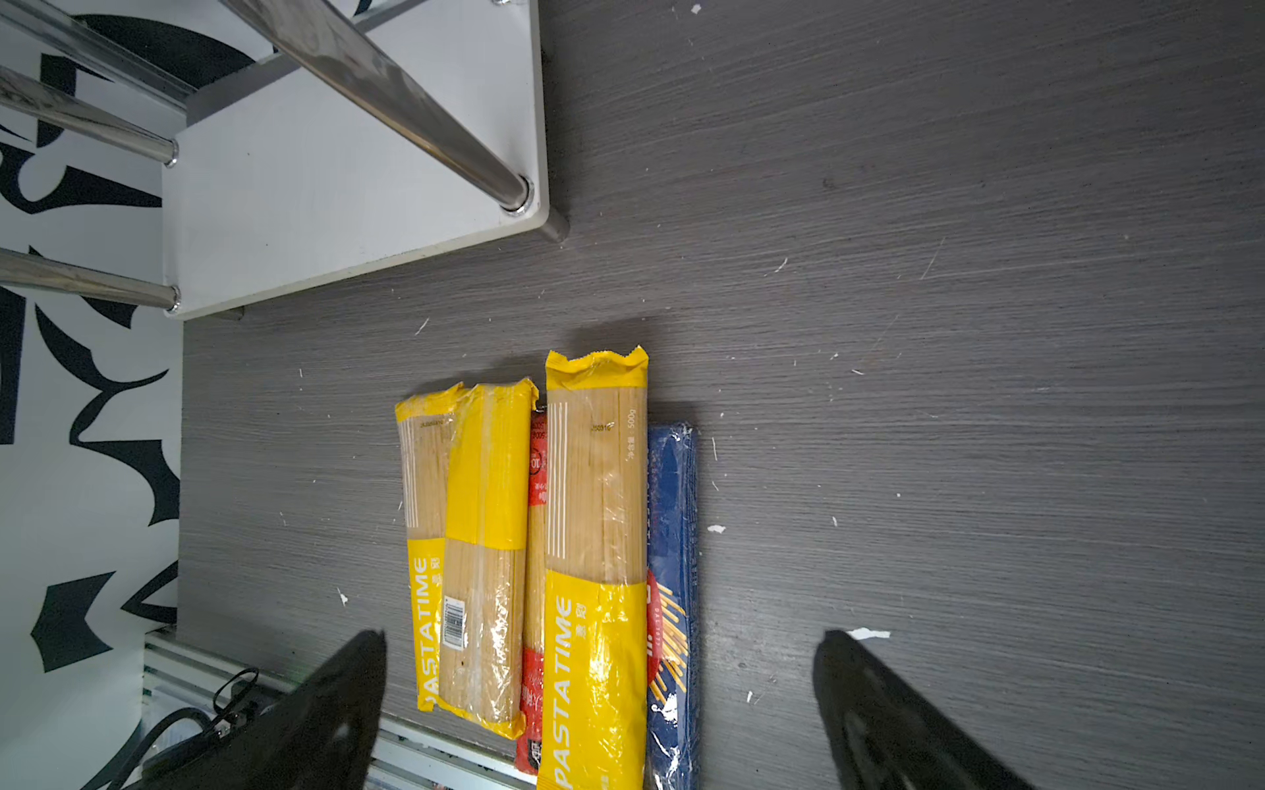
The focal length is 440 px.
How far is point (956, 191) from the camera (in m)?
0.291
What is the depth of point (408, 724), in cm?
45.3
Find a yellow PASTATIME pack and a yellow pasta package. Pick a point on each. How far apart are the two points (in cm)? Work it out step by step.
Yellow PASTATIME pack: at (595, 615), depth ≈ 31.2 cm
Yellow pasta package: at (595, 522), depth ≈ 31.8 cm
Gap in the image plane ≈ 6.0 cm
Depth gap = 31.8 - 31.2 = 0.6 cm
Total distance = √(gap in the image plane² + depth gap²) = √(6.0² + 0.6²) = 6.0 cm
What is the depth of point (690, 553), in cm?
32.1
